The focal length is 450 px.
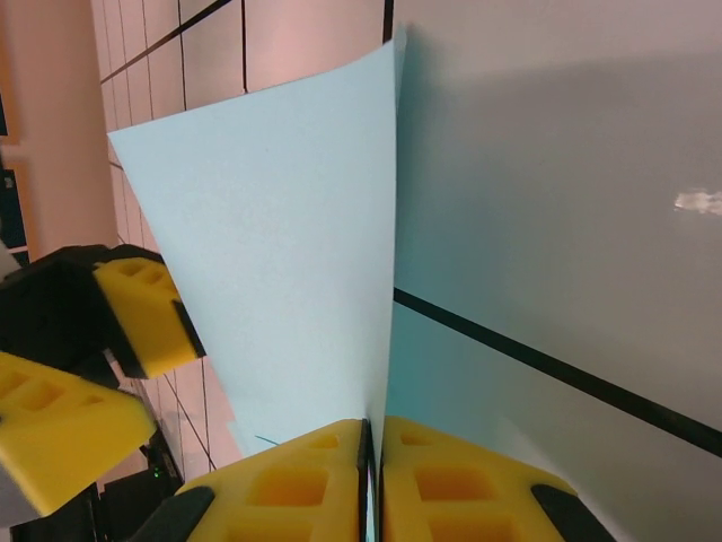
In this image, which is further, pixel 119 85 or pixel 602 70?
pixel 119 85

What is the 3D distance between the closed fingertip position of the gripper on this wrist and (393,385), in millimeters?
41

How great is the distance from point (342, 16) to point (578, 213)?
93 millimetres

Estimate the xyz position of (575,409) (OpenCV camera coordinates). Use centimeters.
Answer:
(4.2, 2.6, 8.5)

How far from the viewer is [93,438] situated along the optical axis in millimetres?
129

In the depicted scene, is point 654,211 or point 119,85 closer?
point 654,211

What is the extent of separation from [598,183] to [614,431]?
1.75 inches

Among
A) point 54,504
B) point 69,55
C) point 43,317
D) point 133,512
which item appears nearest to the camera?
point 54,504

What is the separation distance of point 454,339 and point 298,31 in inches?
4.56

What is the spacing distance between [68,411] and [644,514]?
0.468ft

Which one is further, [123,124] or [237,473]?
[123,124]

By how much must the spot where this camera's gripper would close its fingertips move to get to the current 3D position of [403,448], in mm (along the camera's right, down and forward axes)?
(5, -6, -19)

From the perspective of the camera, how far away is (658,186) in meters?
0.07

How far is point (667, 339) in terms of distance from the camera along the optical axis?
2.78 inches

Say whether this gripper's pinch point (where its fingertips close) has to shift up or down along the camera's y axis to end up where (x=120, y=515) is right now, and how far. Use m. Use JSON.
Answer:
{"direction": "down", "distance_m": 0.208}

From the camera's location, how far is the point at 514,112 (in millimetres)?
87

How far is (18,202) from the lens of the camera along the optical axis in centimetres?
59.2

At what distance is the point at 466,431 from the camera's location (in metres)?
0.11

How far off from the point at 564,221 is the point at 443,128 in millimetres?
37

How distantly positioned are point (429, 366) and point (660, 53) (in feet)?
0.27

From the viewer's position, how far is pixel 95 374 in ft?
0.67

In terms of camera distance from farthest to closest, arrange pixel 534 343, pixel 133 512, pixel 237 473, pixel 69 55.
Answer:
pixel 69 55 > pixel 133 512 > pixel 534 343 > pixel 237 473

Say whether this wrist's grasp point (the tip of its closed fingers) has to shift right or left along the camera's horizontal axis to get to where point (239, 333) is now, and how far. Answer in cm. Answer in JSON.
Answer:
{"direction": "left", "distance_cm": 4.7}

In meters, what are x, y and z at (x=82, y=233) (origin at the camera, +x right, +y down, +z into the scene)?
(-0.400, -0.061, 0.636)

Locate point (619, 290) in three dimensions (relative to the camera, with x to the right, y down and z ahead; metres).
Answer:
(0.044, 0.003, 0.076)

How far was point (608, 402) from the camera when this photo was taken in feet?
0.26

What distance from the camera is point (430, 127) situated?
0.350 ft
